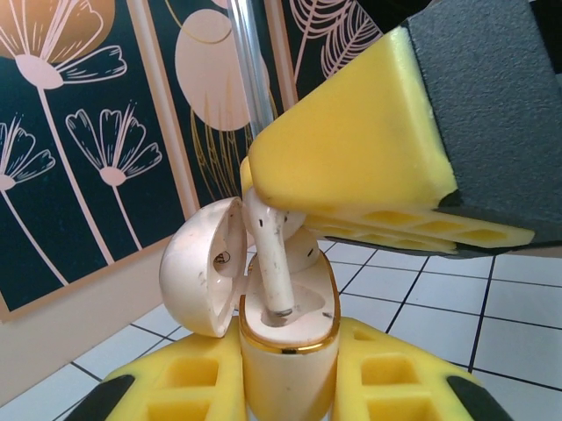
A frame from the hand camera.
Query: Does the point at (300, 135) appear closer to the camera than the point at (515, 337) in this picture?
Result: yes
Query: Does the point at (302, 67) appear closer to the camera than the earbud seen at (268, 254) in this picture?
Result: no
Query: Does the point at (145, 97) appear closer to the camera than the point at (328, 103) in this picture?
Result: no
Query: Does the charging case seen at (285, 351) appear closer to the camera than the point at (207, 53) in this picture?
Result: yes
Query: Determine the distance from the earbud seen at (268, 254) to the point at (145, 97). No need to be exact.
Result: 62 cm
Query: what's the real distance the charging case seen at (285, 351) to the point at (399, 388)
No need to be exact.
Result: 2 cm
Query: So how far away from us is the point at (399, 388) in this picture? No need to be exact.
Result: 6 cm
Query: How long would a straight line from the point at (302, 67) to the point at (207, 53) be? No need to be exact.
Result: 20 cm
